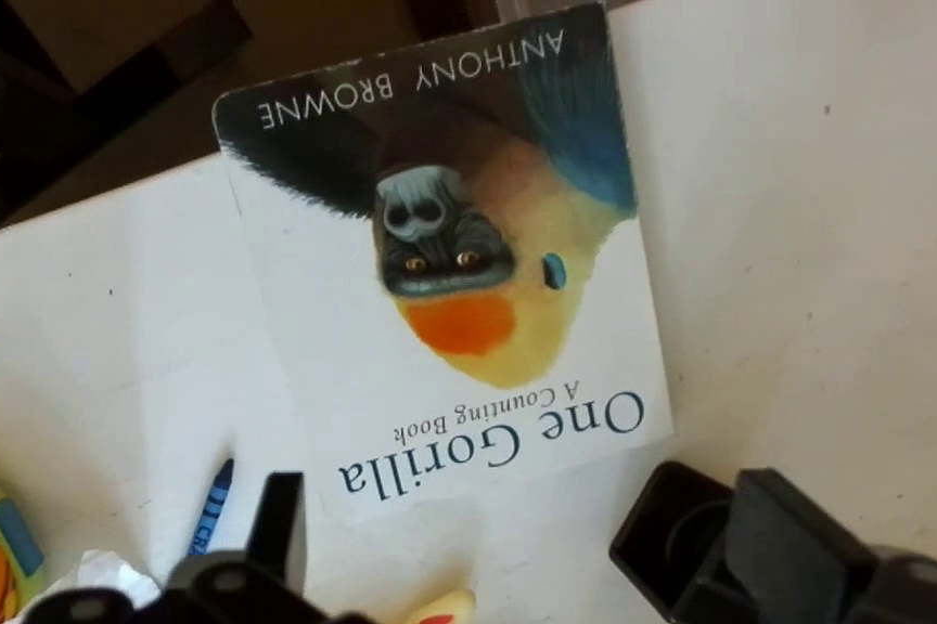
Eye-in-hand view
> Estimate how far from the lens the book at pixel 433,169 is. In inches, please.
12.4 in
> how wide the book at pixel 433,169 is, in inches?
6.2 in
